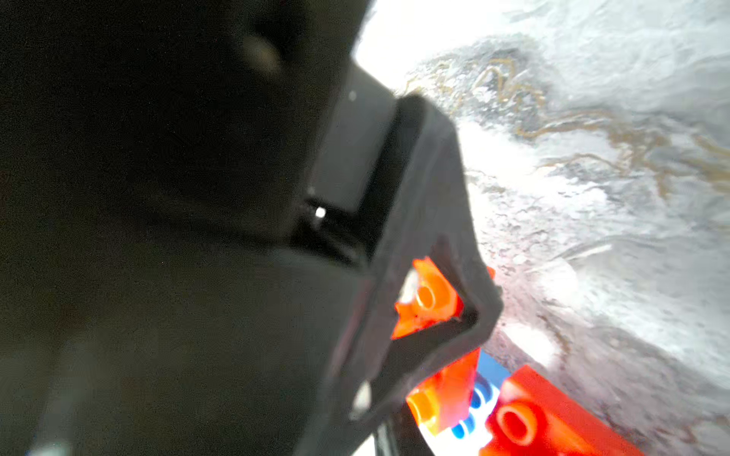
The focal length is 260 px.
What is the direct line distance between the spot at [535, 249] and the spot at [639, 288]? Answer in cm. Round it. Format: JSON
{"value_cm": 3}
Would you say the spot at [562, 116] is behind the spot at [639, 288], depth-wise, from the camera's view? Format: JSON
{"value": true}
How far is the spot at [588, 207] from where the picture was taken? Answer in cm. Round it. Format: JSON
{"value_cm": 10}
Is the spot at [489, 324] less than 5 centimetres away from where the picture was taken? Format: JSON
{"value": false}
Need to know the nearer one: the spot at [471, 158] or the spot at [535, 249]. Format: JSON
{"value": "spot at [535, 249]"}
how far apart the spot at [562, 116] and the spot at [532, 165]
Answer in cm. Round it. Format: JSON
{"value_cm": 2}
